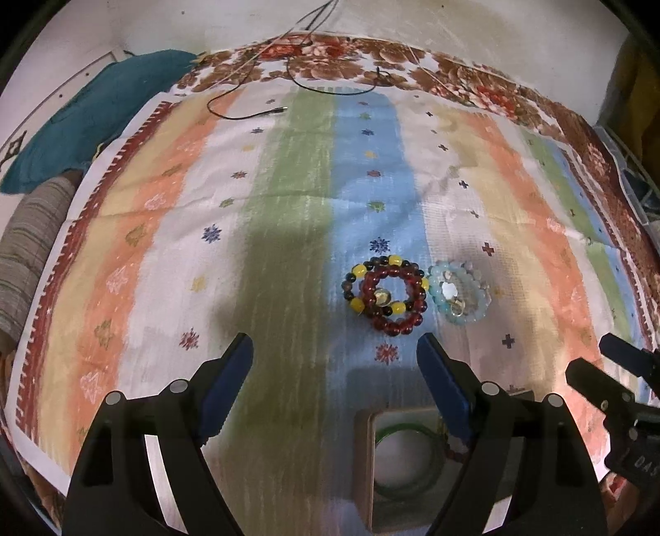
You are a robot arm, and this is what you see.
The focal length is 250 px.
Point x=503, y=186 is how far from the camera, in mm? Return JSON. -> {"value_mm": 340}
Point to a striped cloth. Return JSON. -> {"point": [288, 197]}
the depth at the floral sheet at x=475, y=78, in mm? Return JSON. -> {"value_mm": 531}
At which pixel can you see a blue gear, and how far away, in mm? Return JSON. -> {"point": null, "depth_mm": null}
Can you tell how far point x=414, y=298 is from the camera, in mm? Return JSON. -> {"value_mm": 243}
